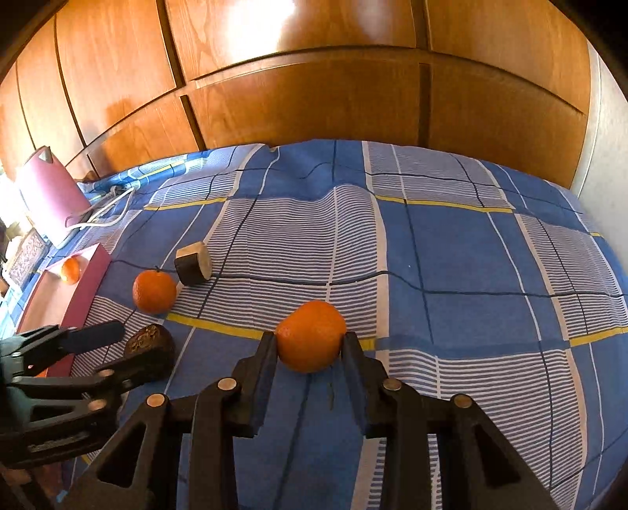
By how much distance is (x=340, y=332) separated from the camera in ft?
0.39

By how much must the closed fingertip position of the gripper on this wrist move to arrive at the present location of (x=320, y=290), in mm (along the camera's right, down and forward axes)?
(8, -24, 44)

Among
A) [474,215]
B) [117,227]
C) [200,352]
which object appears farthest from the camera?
[117,227]

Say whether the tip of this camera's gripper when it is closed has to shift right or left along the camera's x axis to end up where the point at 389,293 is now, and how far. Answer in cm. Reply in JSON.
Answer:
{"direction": "right", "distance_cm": 5.1}

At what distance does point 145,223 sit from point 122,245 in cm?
4.7

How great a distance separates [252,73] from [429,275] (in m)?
0.38

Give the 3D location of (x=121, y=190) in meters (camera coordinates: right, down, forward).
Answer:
(-0.482, -0.214, 0.456)

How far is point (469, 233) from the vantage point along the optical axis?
18.8 cm

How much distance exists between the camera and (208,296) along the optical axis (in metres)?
0.18

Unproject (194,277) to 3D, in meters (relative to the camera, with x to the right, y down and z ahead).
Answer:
(-0.092, 0.003, 0.180)

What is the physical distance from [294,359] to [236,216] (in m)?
0.18

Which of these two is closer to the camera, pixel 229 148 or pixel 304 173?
pixel 304 173

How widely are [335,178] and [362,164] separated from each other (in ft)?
0.20

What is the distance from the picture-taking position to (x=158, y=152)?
39.2 cm

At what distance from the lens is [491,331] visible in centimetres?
12.8

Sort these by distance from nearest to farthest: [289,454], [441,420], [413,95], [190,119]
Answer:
[441,420] < [289,454] < [413,95] < [190,119]

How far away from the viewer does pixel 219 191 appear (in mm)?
285

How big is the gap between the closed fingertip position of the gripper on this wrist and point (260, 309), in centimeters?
5.4

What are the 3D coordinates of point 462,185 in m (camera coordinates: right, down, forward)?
(0.182, -0.103, 0.229)

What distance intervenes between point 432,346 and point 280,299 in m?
0.11

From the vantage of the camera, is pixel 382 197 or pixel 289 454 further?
pixel 382 197

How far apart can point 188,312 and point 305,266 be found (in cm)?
10.3

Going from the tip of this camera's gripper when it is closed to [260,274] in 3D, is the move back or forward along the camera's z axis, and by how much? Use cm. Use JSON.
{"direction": "forward", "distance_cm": 6.3}

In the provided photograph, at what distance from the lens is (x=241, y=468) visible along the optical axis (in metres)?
0.10

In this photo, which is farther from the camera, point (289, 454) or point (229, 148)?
point (229, 148)

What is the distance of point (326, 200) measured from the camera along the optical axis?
233 millimetres

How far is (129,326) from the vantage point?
0.566ft
